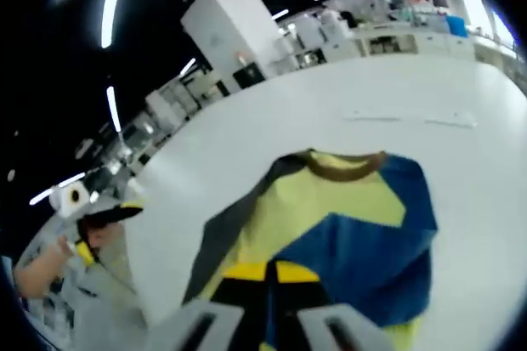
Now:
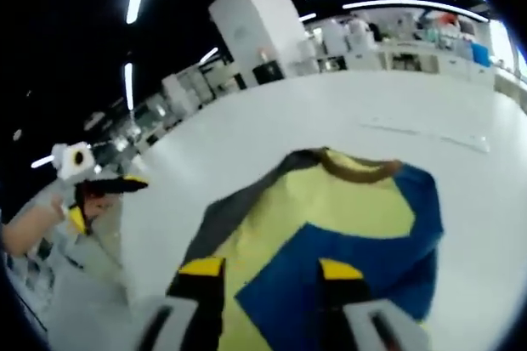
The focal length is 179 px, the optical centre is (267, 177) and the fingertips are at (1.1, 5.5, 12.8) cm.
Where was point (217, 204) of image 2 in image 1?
[213, 220]
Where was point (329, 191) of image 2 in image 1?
[318, 193]
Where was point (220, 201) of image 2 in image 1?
[215, 218]
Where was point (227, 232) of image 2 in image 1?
[227, 247]
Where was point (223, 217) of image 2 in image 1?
[221, 232]
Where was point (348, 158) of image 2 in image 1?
[334, 157]
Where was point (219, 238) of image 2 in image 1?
[220, 254]
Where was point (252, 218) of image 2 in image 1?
[249, 230]
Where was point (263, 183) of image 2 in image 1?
[255, 193]
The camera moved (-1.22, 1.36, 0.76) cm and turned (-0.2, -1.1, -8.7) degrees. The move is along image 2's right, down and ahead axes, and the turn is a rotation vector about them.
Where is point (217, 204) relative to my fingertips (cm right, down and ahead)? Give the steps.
Same point in image 1: (213, 220)
Lens distortion: small
Corrected for the turn = (213, 220) rotated by (0.2, 1.1, 8.7) degrees = (211, 211)
Shift in y = 211 - 204 = 7 px, too small to triangulate
Depth by eye ≈ 29.7 cm
Right of the camera ≈ -8.6 cm
Down from the camera ≈ 4.6 cm
Offset = (right, down, depth) - fingertips = (-8.6, 4.6, 29.7) - (1.1, 5.5, 12.8) = (-9.7, -0.9, 16.9) cm
Between the fingers? no
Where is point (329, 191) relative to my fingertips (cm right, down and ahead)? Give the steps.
Same point in image 1: (318, 193)
Lens distortion: too large to triangulate
Depth by eye ≈ 23.2 cm
Right of the camera ≈ 8.4 cm
Down from the camera ≈ 1.9 cm
Offset = (right, down, depth) - fingertips = (8.4, 1.9, 23.2) - (1.1, 5.5, 12.8) = (7.3, -3.6, 10.4) cm
Between the fingers? no
